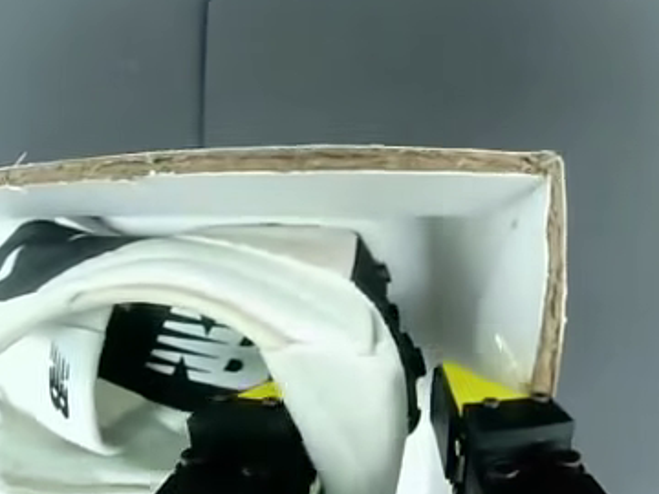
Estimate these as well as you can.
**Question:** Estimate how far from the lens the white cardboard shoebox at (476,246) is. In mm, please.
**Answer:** about 102 millimeters

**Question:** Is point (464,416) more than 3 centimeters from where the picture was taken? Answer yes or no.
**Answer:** yes

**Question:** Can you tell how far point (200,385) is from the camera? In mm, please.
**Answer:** about 136 millimeters

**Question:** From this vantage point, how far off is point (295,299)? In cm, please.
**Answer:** about 9.4 centimeters

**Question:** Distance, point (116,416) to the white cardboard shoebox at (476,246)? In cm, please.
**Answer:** about 13.7 centimeters

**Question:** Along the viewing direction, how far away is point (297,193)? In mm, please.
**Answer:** about 85 millimeters

